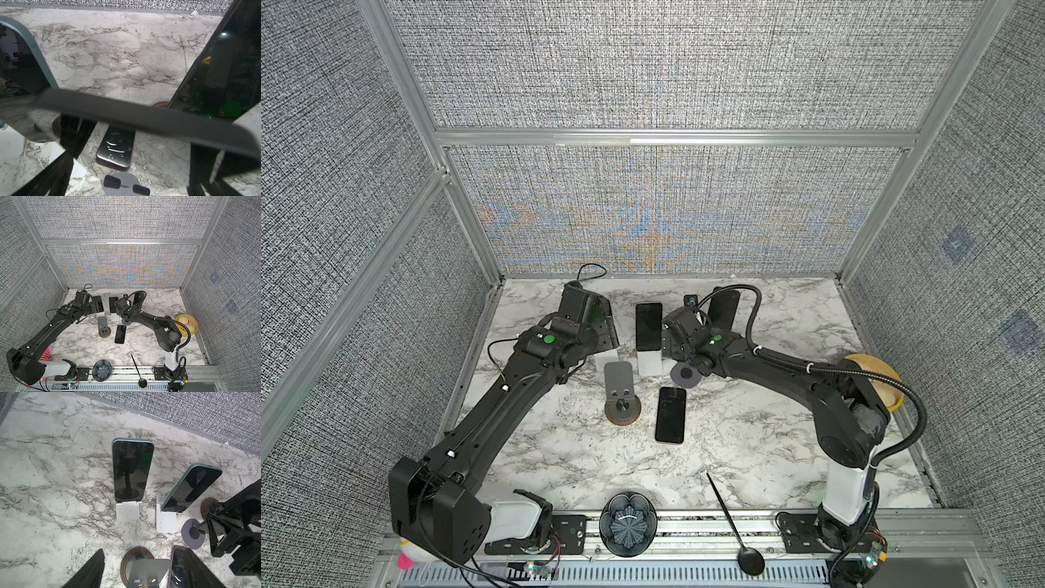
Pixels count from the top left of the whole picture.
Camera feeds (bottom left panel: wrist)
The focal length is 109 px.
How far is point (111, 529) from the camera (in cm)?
29.3
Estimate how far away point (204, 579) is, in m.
0.06
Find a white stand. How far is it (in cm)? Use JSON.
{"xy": [128, 512], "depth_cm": 30.6}
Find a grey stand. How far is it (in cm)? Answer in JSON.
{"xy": [147, 570], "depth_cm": 19.1}
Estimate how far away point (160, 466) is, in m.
0.38
